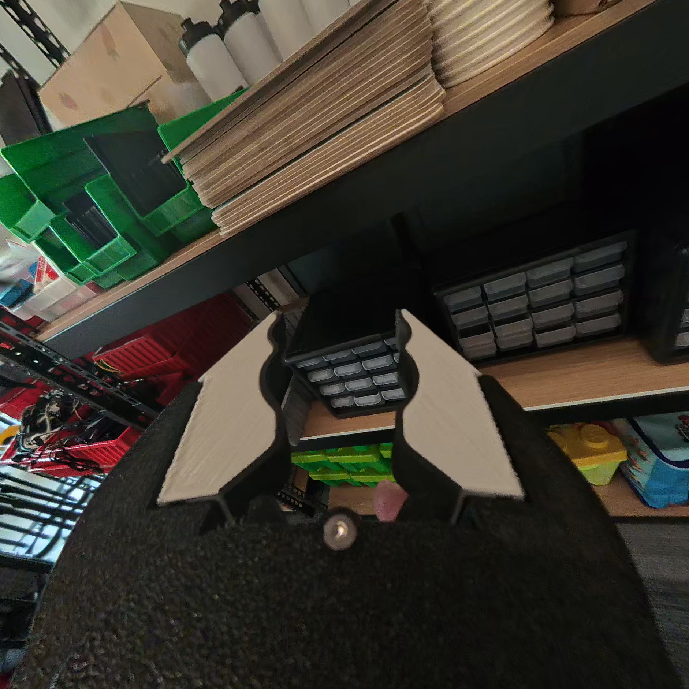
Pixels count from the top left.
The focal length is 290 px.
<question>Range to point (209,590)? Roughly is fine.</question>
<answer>Around 4 cm.</answer>
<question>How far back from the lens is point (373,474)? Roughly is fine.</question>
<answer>Around 103 cm.</answer>
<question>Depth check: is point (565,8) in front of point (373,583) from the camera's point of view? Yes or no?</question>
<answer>No.</answer>
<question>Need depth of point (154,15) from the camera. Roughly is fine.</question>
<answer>Around 57 cm.</answer>
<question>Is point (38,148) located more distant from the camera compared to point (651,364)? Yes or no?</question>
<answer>No.</answer>
